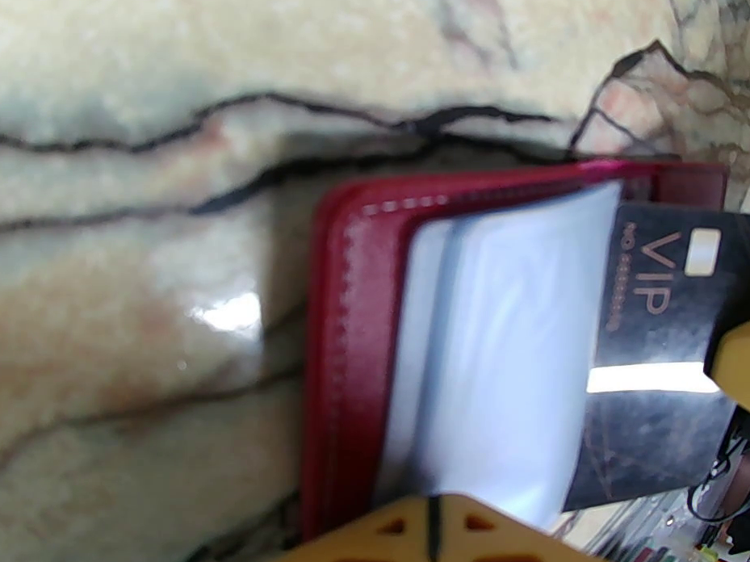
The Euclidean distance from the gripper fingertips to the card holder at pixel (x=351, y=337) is 3.9 cm.
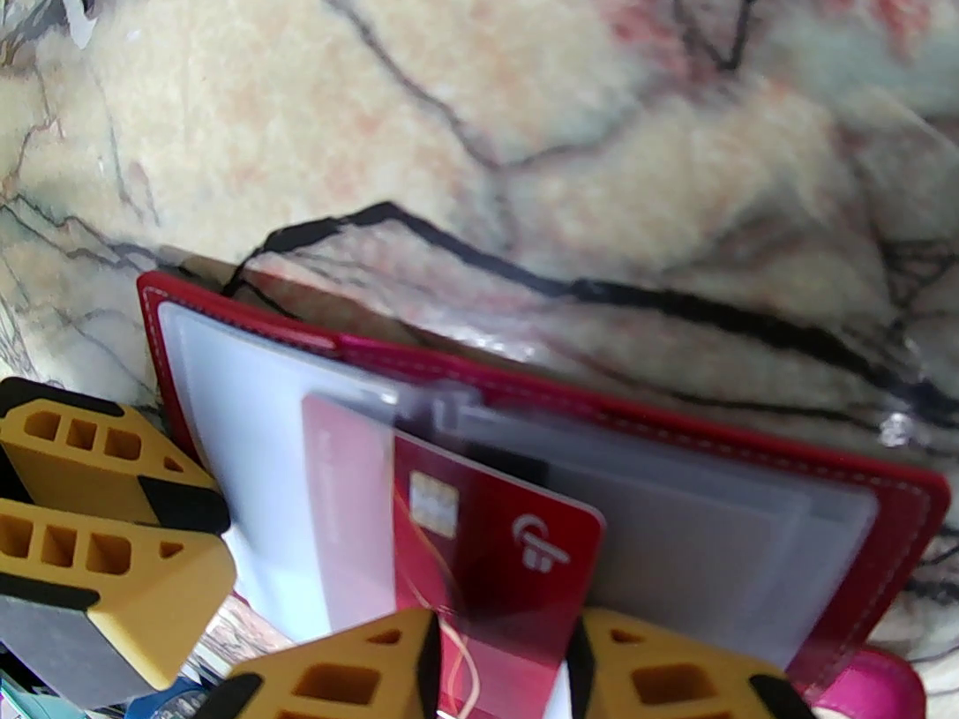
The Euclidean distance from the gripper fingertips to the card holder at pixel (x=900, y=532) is 6.2 cm.
